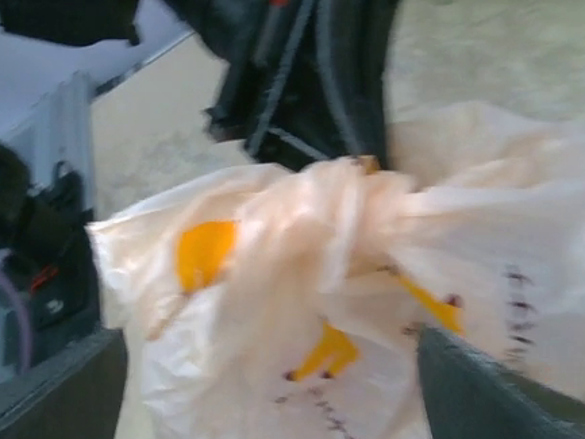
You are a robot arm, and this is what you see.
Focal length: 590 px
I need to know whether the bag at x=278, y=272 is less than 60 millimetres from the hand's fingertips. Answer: No.
